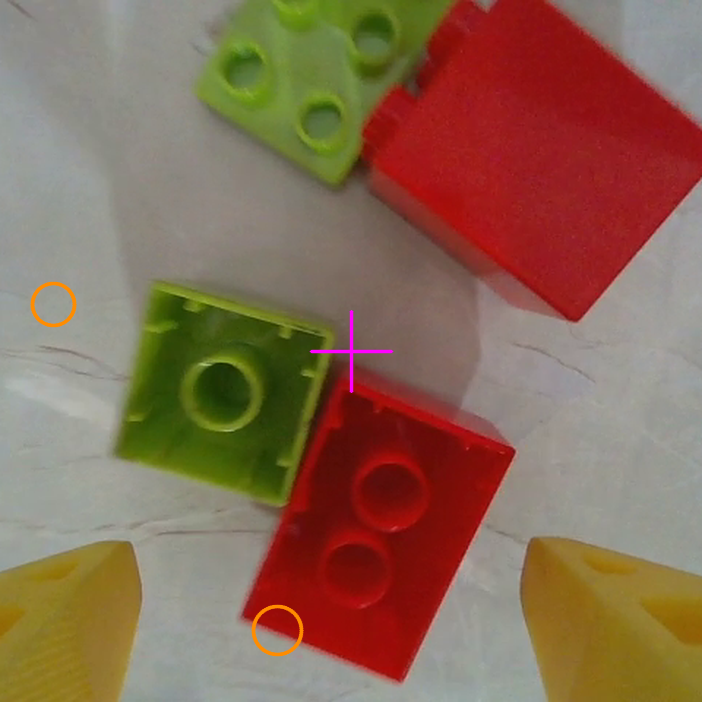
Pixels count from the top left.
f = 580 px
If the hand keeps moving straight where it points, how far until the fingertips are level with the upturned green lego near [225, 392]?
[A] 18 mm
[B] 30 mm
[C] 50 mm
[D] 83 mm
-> B
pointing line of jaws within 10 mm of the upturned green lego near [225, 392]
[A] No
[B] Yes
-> A
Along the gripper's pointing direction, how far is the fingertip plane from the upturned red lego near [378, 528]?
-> 9 mm.
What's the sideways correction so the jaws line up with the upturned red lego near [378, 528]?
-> 9 mm to the right.
